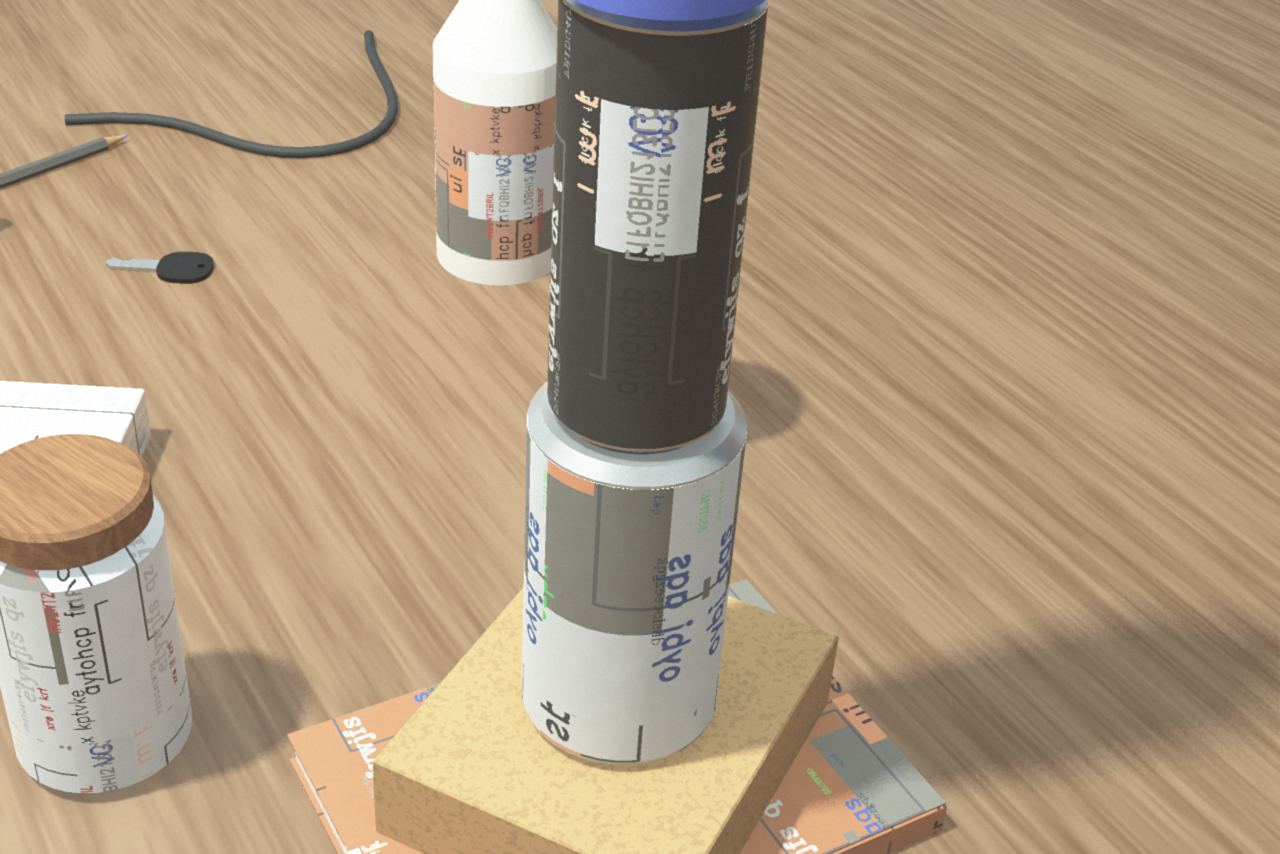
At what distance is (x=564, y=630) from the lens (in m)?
0.52

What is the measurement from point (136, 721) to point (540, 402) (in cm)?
19.1

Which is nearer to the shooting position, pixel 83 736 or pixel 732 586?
pixel 83 736

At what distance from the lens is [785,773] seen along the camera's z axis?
595 millimetres

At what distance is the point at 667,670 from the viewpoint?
0.52m

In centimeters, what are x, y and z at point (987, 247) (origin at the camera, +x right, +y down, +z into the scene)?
(19.5, -10.1, 94.3)

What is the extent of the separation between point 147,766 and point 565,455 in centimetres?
21.3

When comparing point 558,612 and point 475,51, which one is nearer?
point 558,612

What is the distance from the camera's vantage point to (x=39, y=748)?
1.880ft

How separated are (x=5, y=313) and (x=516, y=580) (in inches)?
12.66

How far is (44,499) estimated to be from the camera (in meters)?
0.53

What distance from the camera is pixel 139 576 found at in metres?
0.54

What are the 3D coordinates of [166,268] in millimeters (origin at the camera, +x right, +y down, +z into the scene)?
(-245, -82, 871)

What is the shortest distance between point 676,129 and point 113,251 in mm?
549

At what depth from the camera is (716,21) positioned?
407 millimetres

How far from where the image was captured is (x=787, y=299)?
88.6 cm

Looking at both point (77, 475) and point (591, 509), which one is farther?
point (77, 475)
